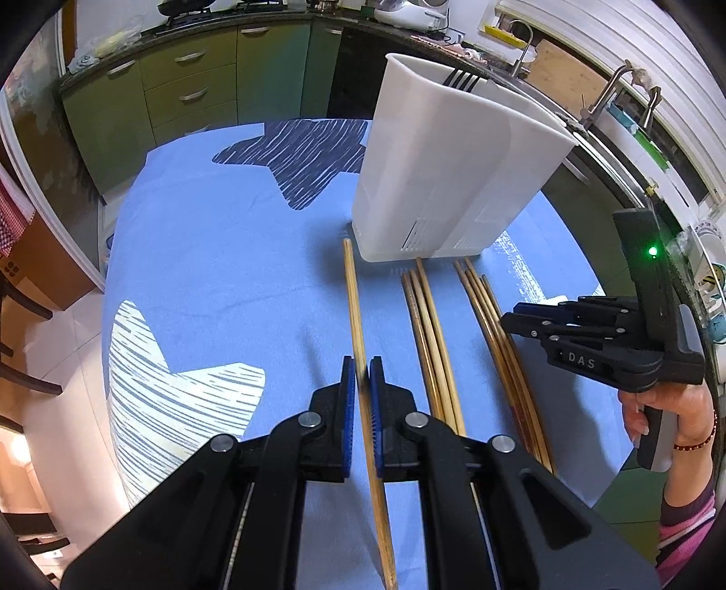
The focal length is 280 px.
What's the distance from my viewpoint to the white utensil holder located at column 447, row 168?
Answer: 0.147 m.
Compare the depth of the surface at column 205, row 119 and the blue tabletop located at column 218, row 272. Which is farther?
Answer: The surface at column 205, row 119.
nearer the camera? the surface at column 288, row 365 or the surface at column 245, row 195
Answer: The surface at column 288, row 365.
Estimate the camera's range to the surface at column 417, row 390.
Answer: 0.192 m.
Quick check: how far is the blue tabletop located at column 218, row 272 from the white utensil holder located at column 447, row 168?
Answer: 0.185 m.
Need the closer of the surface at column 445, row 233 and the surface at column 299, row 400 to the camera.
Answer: The surface at column 299, row 400.
